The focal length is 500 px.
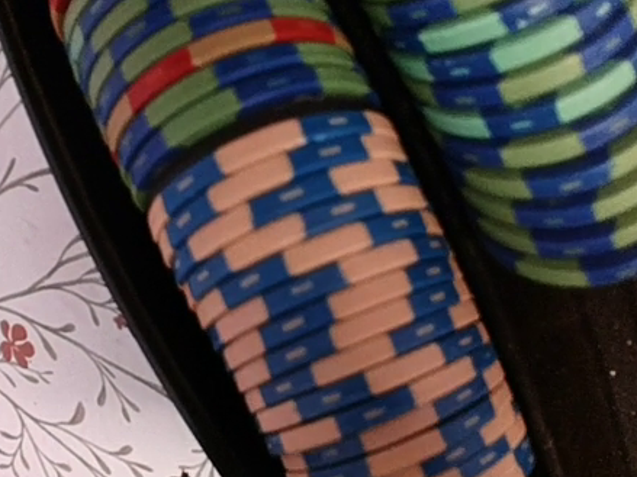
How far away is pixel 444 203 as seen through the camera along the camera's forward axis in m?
0.07

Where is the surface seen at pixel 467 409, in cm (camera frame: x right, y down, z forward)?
(2.0, 2.3, 6.2)

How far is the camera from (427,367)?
6.1 cm

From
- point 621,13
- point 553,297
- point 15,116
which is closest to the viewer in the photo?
point 621,13

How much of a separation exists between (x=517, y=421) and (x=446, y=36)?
5.6 cm

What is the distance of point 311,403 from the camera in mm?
61

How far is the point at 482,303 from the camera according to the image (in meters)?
0.07

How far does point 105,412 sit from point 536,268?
117mm

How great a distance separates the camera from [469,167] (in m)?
0.06

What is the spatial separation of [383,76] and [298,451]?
5.4 cm

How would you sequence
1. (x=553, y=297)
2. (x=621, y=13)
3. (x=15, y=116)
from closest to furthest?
(x=621, y=13)
(x=553, y=297)
(x=15, y=116)

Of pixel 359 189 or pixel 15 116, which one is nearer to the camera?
pixel 359 189

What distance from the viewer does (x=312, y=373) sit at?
0.06 meters

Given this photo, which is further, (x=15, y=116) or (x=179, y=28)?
(x=15, y=116)

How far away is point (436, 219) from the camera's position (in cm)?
6.9

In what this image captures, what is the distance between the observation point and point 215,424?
0.08 m

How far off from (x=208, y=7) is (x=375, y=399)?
52 millimetres

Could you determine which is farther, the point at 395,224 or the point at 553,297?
the point at 553,297

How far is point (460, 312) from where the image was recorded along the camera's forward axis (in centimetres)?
6.6

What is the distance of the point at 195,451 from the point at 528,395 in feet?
0.28

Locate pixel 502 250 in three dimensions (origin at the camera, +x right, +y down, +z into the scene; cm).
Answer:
(2.5, 0.2, 6.5)

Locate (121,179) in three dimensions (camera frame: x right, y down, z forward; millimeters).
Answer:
(-31, -9, 73)

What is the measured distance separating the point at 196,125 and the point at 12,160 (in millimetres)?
90
